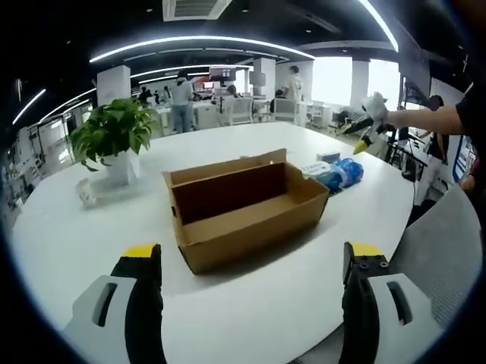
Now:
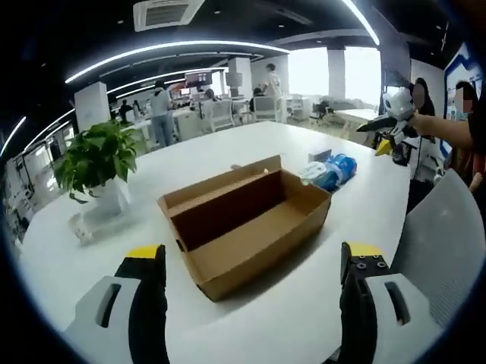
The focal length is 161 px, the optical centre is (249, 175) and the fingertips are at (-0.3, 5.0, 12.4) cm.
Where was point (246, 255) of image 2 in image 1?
[233, 229]
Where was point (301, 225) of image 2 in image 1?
[292, 212]
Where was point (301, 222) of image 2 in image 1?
[291, 209]
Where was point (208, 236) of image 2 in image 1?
[205, 214]
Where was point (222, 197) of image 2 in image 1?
[223, 178]
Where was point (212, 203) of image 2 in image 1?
[213, 182]
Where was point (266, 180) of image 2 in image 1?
[269, 171]
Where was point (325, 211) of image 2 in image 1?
[321, 206]
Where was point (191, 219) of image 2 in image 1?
[191, 193]
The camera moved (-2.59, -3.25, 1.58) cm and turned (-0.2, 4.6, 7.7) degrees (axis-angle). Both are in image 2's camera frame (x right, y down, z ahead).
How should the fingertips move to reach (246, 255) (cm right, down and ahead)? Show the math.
Same point in image 1: (233, 229)
Lens distortion: too large to triangulate
Estimated depth ≈ 29.1 cm
Right of the camera ≈ -0.5 cm
Down from the camera ≈ 15.9 cm
From the fingertips = (right, down, depth) − fingertips = (-0.5, 15.9, 29.1) − (-0.3, 5.0, 12.4) = (-0.2, 10.9, 16.7) cm
Between the fingers? no
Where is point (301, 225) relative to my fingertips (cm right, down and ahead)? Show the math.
Same point in image 1: (292, 212)
Lens distortion: too large to triangulate
Estimated depth ≈ 25.2 cm
Right of the camera ≈ 8.8 cm
Down from the camera ≈ 8.5 cm
From the fingertips = (right, down, depth) − fingertips = (8.8, 8.5, 25.2) − (-0.3, 5.0, 12.4) = (9.1, 3.5, 12.8) cm
Between the fingers? no
